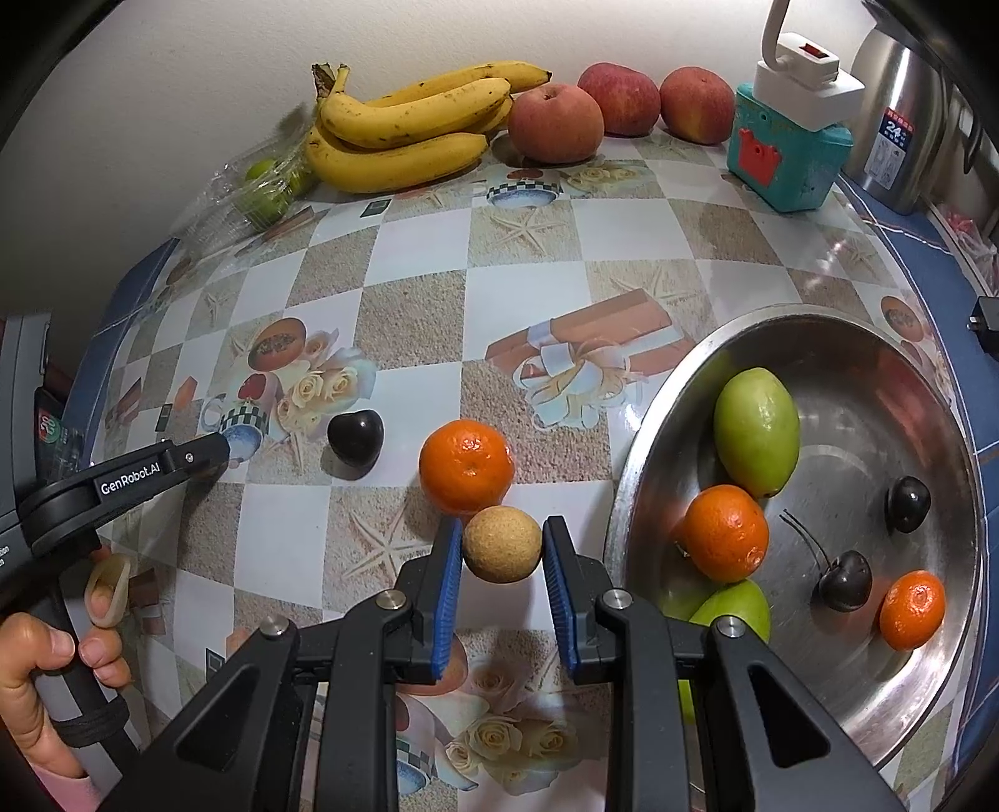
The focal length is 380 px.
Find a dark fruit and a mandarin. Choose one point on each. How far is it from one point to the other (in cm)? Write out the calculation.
Dark fruit: pixel (355, 435), depth ≈ 16.3 cm
Mandarin: pixel (466, 461), depth ≈ 13.8 cm
Difference in the image plane ≈ 5.3 cm
Depth difference = 16.3 - 13.8 = 2.5 cm
Distance = √(difference in the image plane² + depth difference²) = √(5.3² + 2.5²) = 5.9 cm
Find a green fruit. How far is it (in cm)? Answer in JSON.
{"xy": [757, 426], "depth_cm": 11.9}
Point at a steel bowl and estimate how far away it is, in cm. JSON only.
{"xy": [823, 353], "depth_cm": 13.7}
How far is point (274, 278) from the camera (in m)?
0.248
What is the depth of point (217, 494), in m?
0.191
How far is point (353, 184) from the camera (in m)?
0.252
